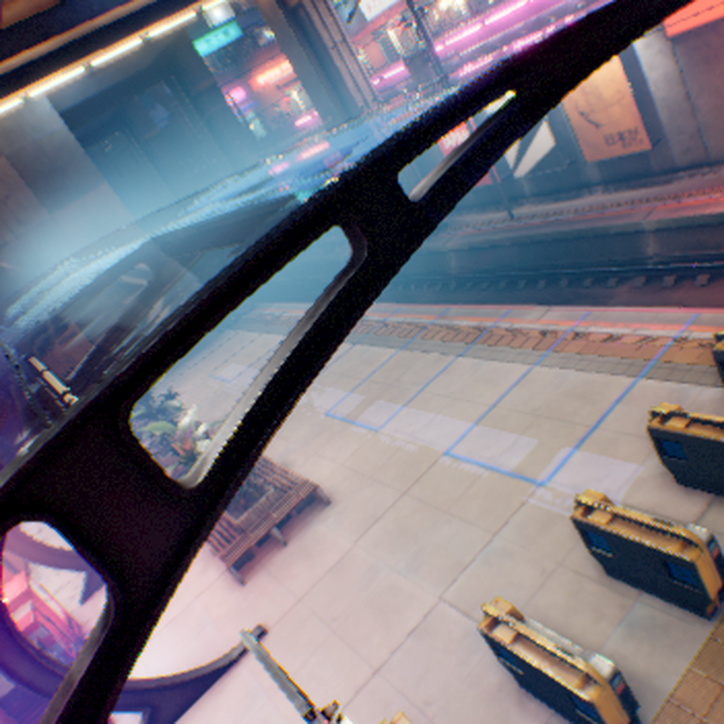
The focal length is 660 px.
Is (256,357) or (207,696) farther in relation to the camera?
(256,357)

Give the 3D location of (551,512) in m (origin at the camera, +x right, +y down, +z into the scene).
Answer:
(3.35, 2.64, 11.35)

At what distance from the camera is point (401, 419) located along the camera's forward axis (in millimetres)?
17120

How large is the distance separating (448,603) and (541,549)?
1787 millimetres

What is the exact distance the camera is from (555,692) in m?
7.76

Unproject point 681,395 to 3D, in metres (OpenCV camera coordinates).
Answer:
(6.04, 0.63, 12.02)

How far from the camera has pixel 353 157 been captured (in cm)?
2942

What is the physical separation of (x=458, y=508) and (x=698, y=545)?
220 inches

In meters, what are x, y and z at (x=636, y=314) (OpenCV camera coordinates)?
(6.56, -1.12, 15.28)

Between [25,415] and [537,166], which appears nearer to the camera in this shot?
[25,415]

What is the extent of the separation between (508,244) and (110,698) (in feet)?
74.7

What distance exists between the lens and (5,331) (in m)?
16.7

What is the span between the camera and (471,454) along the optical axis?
14112mm

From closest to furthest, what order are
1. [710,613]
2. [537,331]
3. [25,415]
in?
[25,415] < [710,613] < [537,331]

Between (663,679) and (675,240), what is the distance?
14.4 meters

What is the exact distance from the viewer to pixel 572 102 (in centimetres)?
2127

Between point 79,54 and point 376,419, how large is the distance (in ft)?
54.7

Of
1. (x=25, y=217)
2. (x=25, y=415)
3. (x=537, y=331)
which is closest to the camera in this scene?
(x=25, y=415)

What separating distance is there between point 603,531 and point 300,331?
233 inches

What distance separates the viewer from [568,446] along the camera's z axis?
495 inches

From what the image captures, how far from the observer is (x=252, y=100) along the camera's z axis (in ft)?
192

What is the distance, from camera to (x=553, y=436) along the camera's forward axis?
515 inches

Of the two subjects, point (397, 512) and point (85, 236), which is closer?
point (397, 512)
